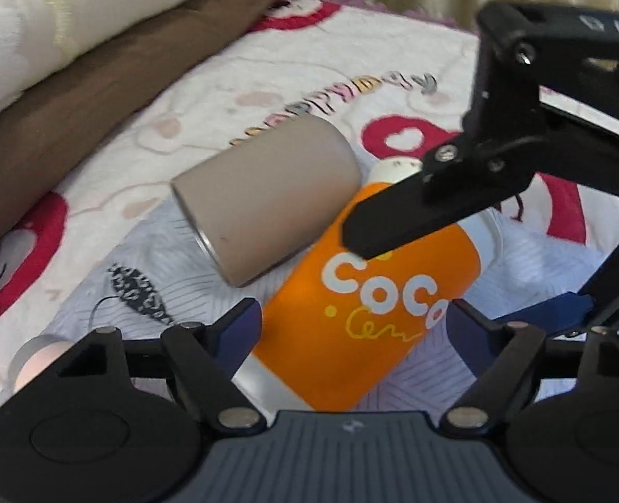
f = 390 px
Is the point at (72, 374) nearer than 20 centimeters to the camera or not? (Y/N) Y
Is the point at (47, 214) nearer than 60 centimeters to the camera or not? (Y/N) Y
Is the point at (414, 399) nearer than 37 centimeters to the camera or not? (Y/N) Y
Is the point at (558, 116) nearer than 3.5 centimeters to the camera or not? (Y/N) N
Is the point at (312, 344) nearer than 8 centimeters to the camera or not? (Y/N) N
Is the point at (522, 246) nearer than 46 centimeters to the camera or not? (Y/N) Y
